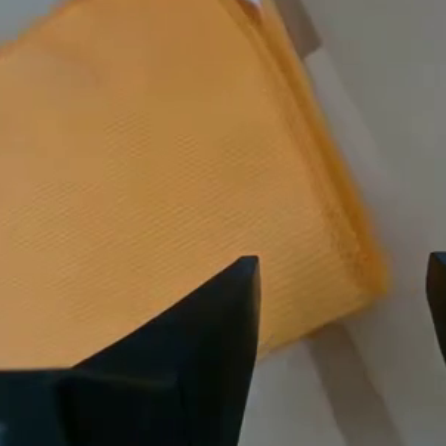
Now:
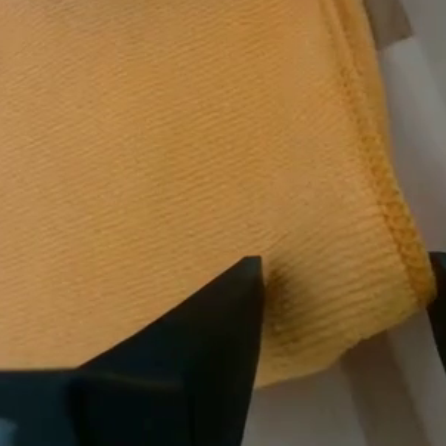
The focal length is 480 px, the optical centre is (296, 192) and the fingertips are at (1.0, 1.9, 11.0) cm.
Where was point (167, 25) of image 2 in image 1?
[137, 80]
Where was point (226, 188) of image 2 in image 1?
[196, 207]
